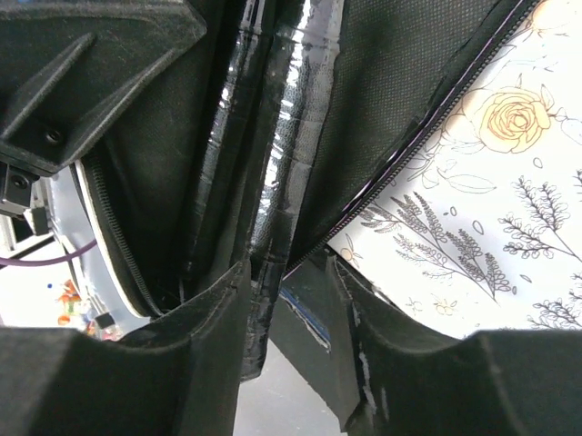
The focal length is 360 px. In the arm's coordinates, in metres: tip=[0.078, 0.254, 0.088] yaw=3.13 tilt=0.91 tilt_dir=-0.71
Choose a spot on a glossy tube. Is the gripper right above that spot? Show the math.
Glossy tube: pixel (297, 82)
Spot straight below the gripper: (384, 224)
Gap right in the picture ≈ -0.001 m
Gap up in the picture ≈ 0.073 m
Picture right, in the arm's axes = (cos(yaw), sin(yaw)) = (cos(3.13), sin(3.13)) = (-1.000, 0.012)
Picture up, in the arm's axes = (-sin(yaw), cos(yaw)) = (-0.012, -1.000)
Move = gap right × picture right + gap up × picture up = -0.001 × (-1.000, 0.012) + 0.073 × (-0.012, -1.000) = (0.000, -0.073) m
Target = tip + move = (0.078, 0.254) + (0.000, -0.073) = (0.078, 0.181) m
Length of the move = √(0.000² + (-0.073)²) = 0.073 m
Lined up (within 0.02 m)? 0.073 ≥ 0.02, so no
